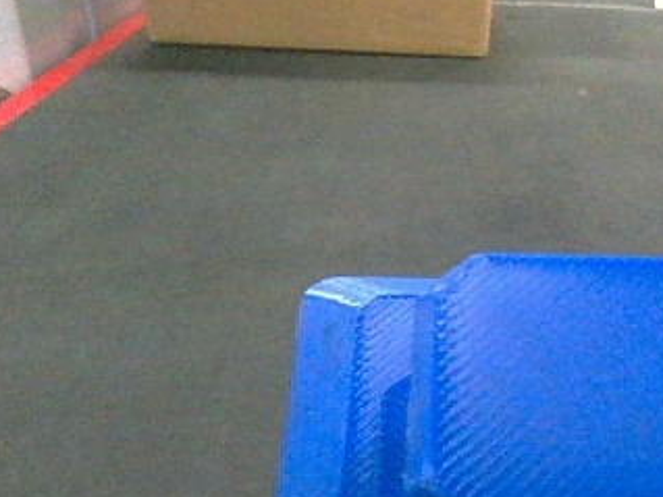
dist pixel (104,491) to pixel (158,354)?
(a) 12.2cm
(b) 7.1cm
a
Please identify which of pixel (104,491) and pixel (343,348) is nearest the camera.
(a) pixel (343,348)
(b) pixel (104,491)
a
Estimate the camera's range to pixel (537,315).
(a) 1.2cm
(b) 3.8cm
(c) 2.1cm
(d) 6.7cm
d
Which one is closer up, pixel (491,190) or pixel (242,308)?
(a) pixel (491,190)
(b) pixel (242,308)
b
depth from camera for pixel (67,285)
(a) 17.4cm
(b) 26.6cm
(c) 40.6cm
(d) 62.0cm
d
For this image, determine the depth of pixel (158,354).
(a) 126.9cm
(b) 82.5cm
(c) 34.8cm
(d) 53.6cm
d
